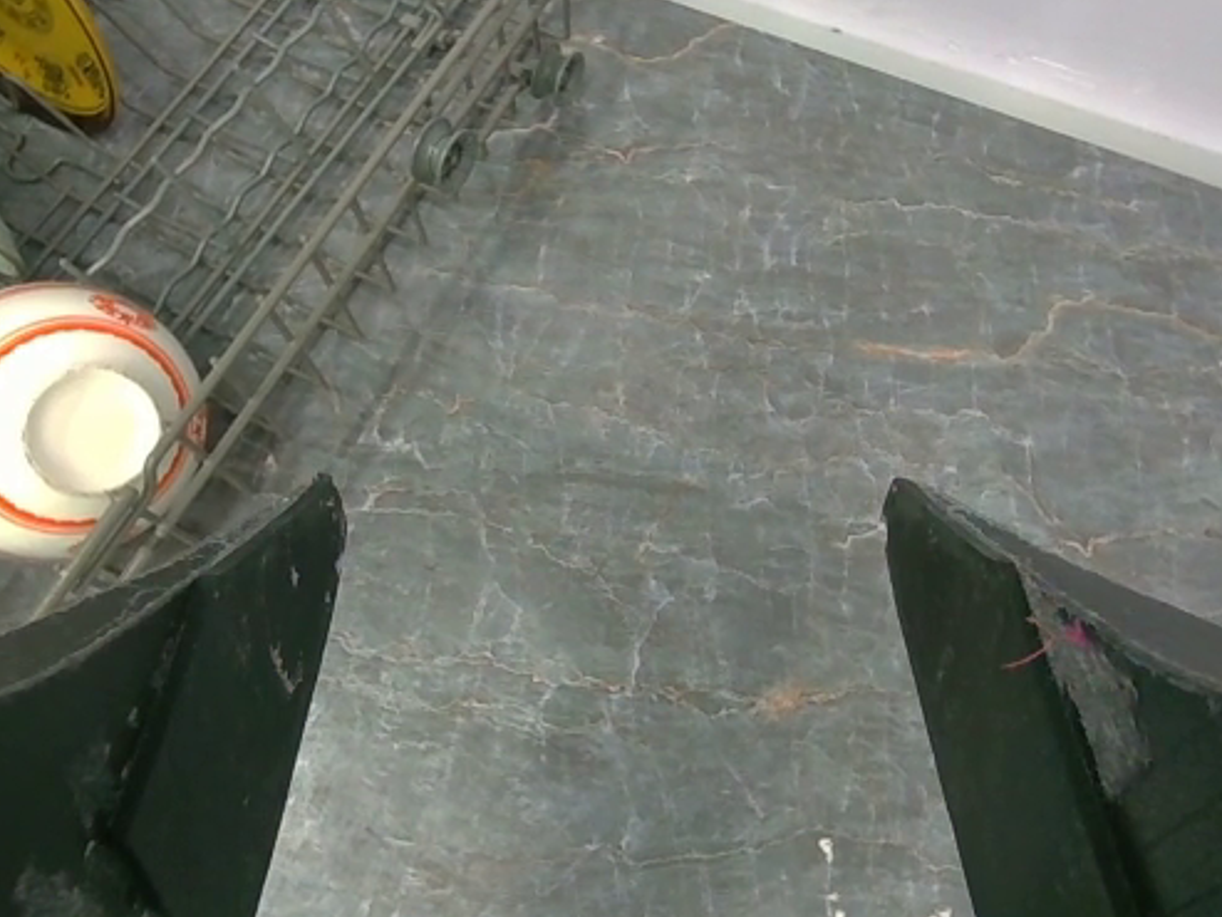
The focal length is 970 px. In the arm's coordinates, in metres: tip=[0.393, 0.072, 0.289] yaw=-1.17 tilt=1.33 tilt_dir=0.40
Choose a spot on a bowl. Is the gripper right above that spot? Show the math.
Bowl: pixel (38, 400)
Going straight down, the gripper lands at: (612, 727)
Gap right in the image ~ -0.208 m
Gap up in the image ~ 0.101 m
Image right, in the arm's axes = (cos(yaw), sin(yaw)) = (cos(-1.17), sin(-1.17)) = (0.390, -0.921)
Image up, in the arm's axes = (-sin(yaw), cos(yaw)) = (0.921, 0.390)
Move = gap right * image right + gap up * image up = -0.208 * (0.390, -0.921) + 0.101 * (0.921, 0.390) = (0.012, 0.231) m
Target = tip + move = (0.393, 0.072) + (0.012, 0.231) = (0.405, 0.303) m
Distance to move = sqrt(0.012**2 + 0.231**2) = 0.231 m
Lined up (within 0.02 m)? 0.231 >= 0.02, so no
